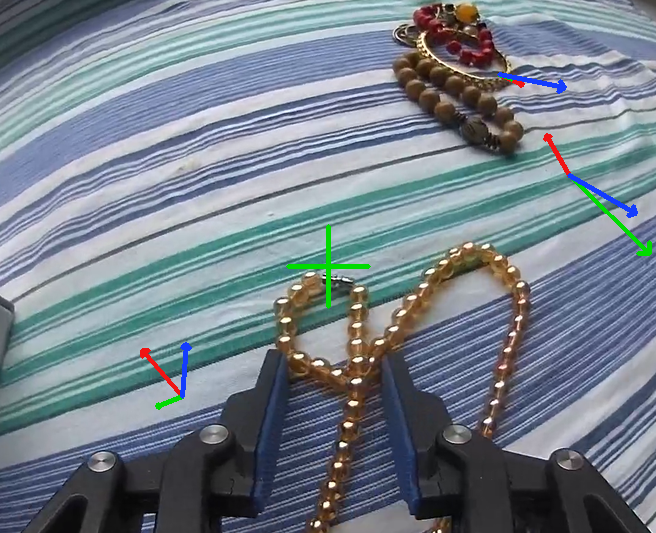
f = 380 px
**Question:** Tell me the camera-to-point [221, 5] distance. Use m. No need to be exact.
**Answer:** about 0.26 m

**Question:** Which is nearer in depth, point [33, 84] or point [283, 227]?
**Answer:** point [283, 227]

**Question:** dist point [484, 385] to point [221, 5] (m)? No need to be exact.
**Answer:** about 0.33 m

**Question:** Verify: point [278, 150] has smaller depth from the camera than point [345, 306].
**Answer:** no

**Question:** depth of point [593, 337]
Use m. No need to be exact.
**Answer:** about 0.13 m

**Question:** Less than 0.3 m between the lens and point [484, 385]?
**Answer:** yes

